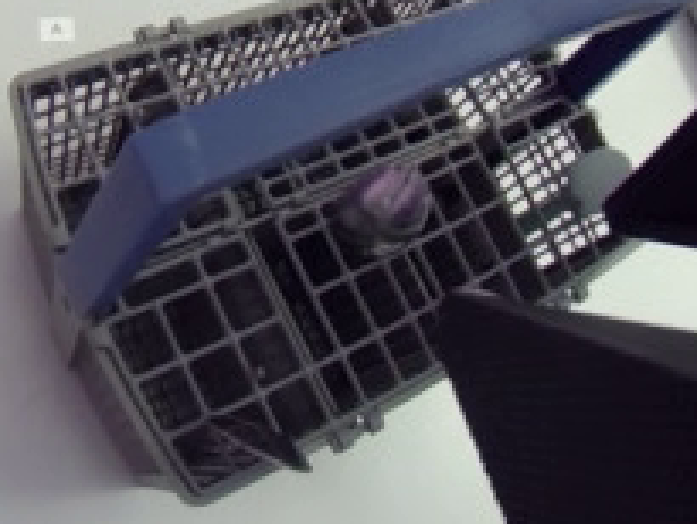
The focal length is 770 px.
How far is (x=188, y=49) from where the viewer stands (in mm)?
256

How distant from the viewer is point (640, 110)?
512 mm

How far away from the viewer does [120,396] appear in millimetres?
217

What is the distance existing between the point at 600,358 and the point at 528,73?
0.840 feet

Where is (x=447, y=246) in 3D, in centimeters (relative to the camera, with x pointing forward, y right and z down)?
(27.4, 3.5, -0.5)

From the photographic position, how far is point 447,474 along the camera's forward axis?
0.380 meters

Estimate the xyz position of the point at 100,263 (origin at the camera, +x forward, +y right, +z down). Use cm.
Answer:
(18.5, -6.1, 0.1)

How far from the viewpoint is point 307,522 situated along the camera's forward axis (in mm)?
346

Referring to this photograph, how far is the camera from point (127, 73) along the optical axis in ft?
0.822

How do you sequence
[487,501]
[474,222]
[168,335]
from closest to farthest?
[168,335] → [474,222] → [487,501]

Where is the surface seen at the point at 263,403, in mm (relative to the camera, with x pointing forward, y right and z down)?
(229, -24, 43)

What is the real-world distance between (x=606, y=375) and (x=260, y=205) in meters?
0.185

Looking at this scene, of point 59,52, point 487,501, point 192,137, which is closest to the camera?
point 192,137

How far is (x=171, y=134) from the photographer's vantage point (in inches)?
5.86

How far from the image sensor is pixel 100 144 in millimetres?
241

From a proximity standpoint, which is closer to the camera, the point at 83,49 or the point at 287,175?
the point at 287,175

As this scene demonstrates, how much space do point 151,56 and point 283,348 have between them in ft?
0.358

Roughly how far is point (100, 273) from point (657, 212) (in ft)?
0.521

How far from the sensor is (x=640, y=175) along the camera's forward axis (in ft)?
0.719

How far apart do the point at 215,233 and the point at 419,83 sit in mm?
98

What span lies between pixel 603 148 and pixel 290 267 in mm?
134

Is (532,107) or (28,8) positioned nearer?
(532,107)
